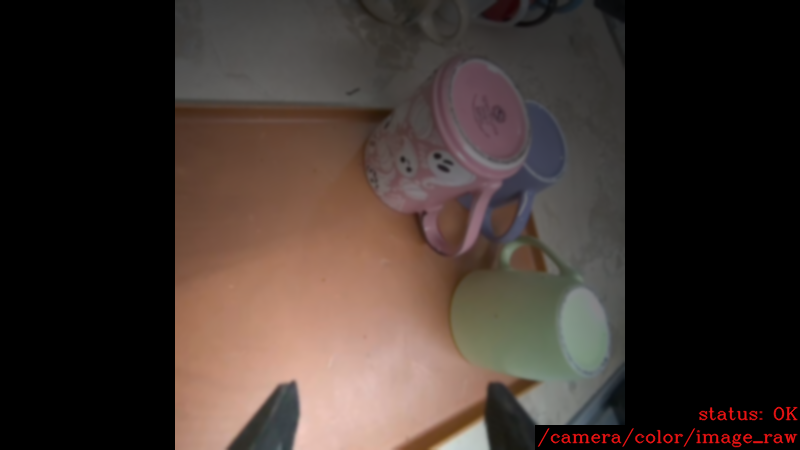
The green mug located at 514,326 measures 0.110 m across.
